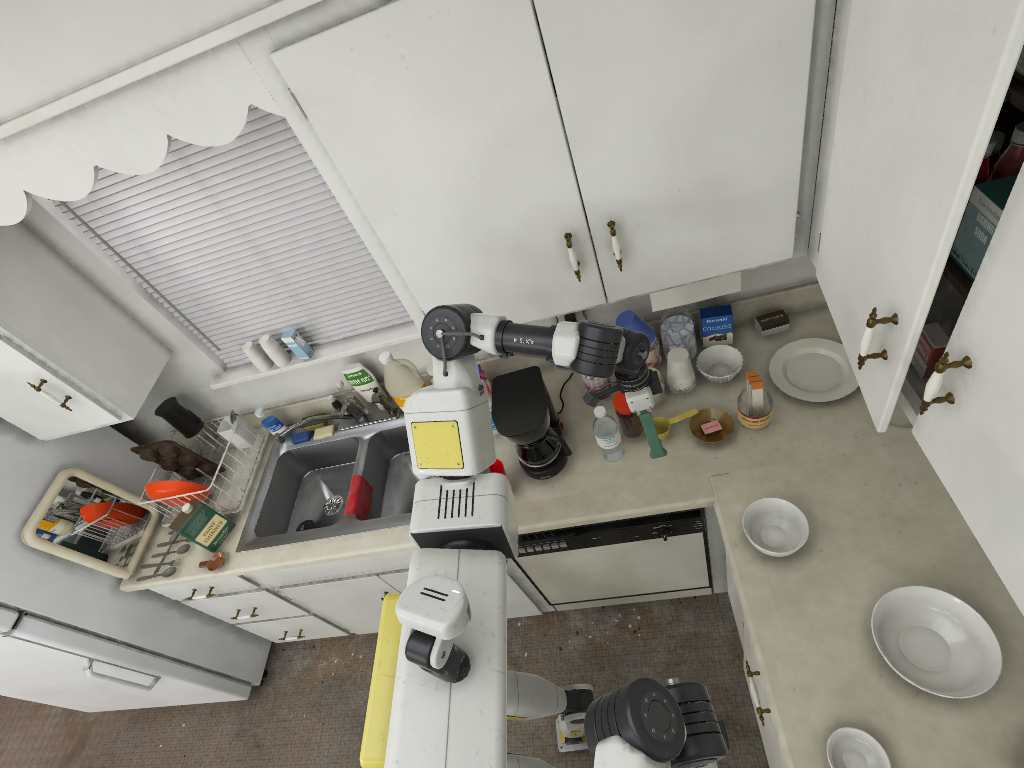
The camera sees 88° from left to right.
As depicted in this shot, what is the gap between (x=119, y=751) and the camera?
2470 mm

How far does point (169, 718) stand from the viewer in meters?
2.495

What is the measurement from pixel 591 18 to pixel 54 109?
0.934 meters

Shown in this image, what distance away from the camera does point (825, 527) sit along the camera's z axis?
126.5 cm

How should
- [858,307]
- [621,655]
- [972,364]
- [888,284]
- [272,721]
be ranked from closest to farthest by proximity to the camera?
[972,364]
[888,284]
[858,307]
[621,655]
[272,721]

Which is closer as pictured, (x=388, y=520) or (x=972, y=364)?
(x=972, y=364)

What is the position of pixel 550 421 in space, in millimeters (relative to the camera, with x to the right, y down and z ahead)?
(119, 116, 1632)

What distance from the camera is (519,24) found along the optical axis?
2.761 ft

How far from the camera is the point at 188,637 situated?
211.0 cm

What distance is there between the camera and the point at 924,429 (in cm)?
81.7

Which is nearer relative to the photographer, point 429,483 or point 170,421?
point 429,483

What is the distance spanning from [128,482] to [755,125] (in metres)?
2.322

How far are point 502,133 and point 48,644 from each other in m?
2.042

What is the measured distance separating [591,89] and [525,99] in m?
0.115

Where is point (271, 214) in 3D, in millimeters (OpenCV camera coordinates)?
(-666, -469, 1466)

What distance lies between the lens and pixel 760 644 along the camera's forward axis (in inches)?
45.59

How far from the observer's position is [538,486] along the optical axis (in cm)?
158.5

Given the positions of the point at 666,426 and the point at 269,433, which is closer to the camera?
the point at 666,426

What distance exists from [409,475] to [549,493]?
643mm

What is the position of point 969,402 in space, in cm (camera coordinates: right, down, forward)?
(59.4, 2.4, 68.8)

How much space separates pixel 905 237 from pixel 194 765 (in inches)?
122.77

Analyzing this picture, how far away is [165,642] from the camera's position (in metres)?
2.015

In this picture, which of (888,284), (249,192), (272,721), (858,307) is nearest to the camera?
(888,284)
